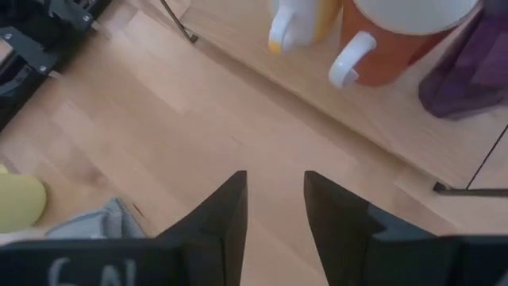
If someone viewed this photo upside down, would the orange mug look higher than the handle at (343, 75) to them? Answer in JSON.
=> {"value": "no"}
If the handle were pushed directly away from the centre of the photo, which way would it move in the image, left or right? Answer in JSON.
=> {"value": "right"}
